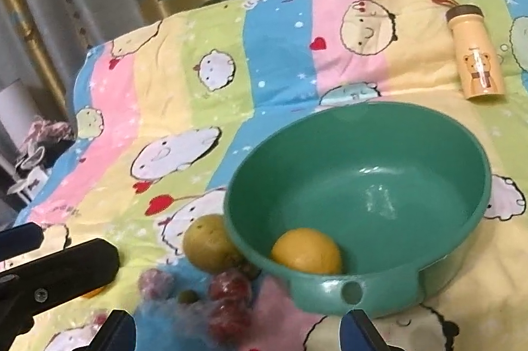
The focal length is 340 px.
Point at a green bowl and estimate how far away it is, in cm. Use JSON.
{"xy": [391, 179], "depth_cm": 30.6}
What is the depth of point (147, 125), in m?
0.653
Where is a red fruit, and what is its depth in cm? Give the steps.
Position in the image: (231, 284)
Opposite edges: (210, 283), (251, 287)
Span in the image = √((251 − 210)² + (287 − 283)²) = 41 px
Real span ≈ 3.3 cm
Depth = focal length × real span / span in the image = 340 × 3.3 / 41 = 27.4 cm
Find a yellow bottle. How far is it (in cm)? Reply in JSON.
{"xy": [479, 66], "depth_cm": 33.2}
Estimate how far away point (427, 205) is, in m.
0.272
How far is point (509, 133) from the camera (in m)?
0.304
